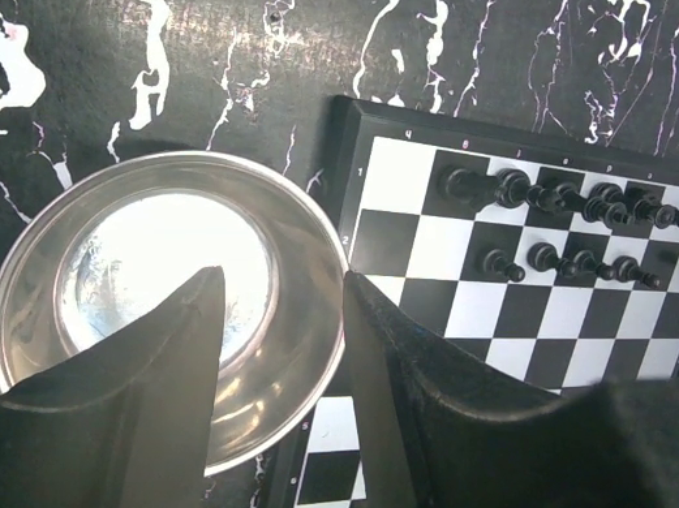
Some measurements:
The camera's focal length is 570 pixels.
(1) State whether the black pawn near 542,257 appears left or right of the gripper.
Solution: Right
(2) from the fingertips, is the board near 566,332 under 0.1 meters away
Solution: No
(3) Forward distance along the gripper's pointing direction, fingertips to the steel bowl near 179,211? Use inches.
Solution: 2.7 inches
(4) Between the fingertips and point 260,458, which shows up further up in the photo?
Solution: The fingertips
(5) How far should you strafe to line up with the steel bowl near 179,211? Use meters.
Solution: Left: 0.044 meters
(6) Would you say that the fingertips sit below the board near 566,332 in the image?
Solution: No
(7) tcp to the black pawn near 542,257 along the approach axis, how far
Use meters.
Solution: 0.089 meters
